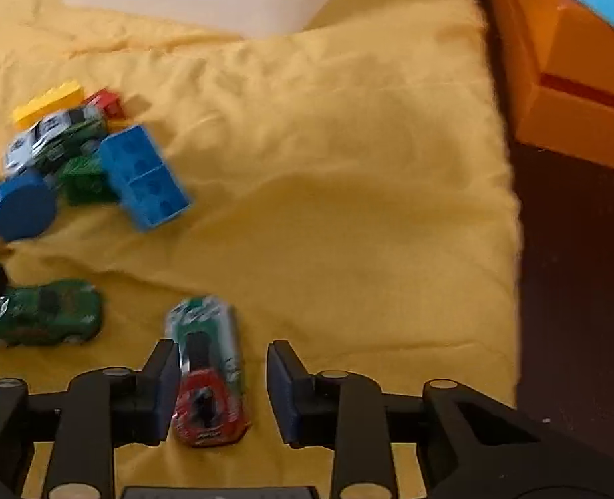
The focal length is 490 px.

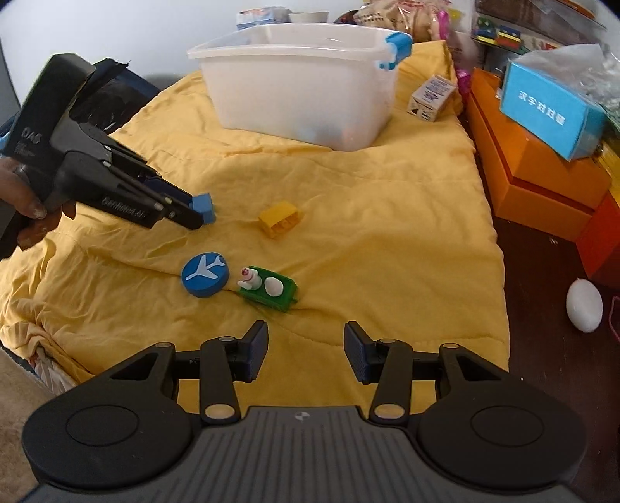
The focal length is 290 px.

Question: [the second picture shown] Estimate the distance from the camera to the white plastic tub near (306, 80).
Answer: 27.8 cm

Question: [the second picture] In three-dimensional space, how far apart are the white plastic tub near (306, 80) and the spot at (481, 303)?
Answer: 28.1 cm

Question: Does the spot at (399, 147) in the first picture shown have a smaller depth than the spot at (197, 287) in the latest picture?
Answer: no

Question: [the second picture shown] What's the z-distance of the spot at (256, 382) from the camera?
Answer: 17.4 cm

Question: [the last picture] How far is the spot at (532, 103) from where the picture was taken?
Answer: 18.3 cm

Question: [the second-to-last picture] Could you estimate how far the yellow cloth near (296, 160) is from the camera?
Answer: 26.8 cm

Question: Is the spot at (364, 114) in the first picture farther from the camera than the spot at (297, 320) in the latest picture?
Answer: yes

